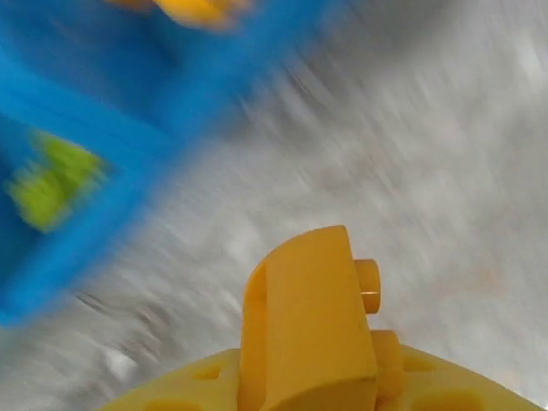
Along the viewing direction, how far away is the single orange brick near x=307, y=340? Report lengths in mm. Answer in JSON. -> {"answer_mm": 69}
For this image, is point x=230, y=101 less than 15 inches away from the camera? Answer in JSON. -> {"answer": true}
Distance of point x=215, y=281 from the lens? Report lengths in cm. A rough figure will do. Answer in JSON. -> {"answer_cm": 29}
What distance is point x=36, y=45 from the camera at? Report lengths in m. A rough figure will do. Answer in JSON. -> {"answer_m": 0.20}
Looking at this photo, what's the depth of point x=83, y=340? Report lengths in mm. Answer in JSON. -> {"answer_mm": 347}
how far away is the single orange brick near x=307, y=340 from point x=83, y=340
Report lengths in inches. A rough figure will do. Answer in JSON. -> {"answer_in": 13}
